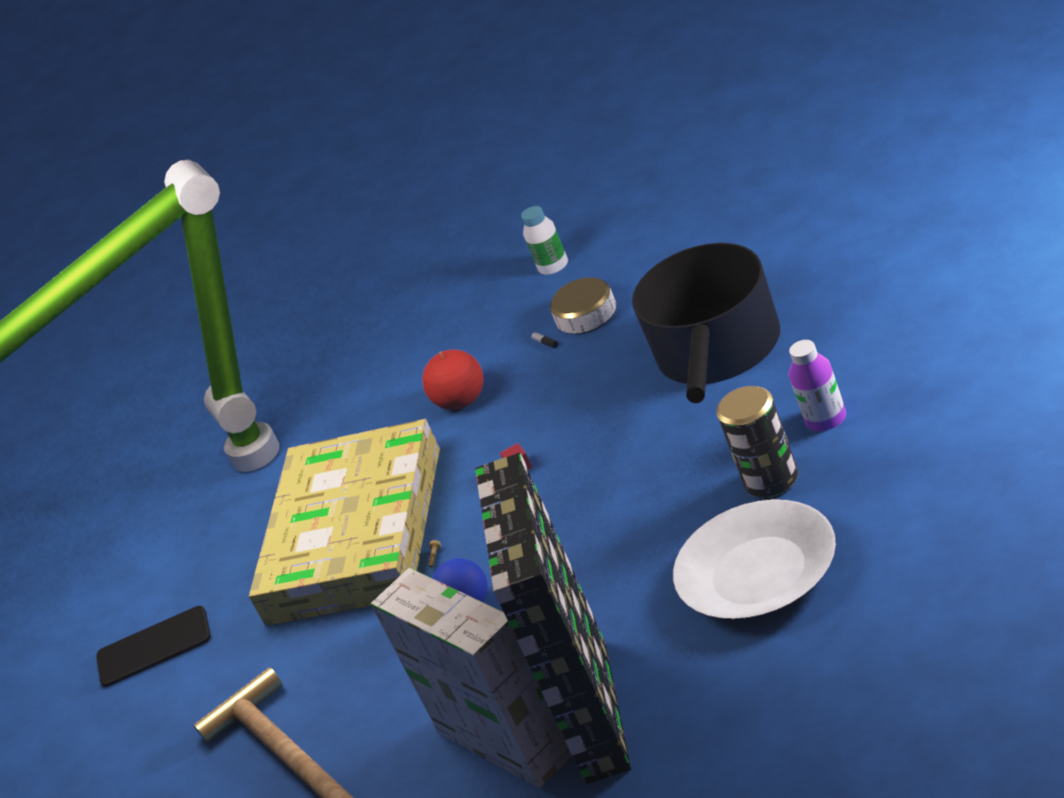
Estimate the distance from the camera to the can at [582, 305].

Around 10.0ft.

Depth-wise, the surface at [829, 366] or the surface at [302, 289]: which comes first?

The surface at [829, 366].

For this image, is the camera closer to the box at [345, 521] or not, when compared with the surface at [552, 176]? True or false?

True.

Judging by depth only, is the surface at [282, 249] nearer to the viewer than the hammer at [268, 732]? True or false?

False.

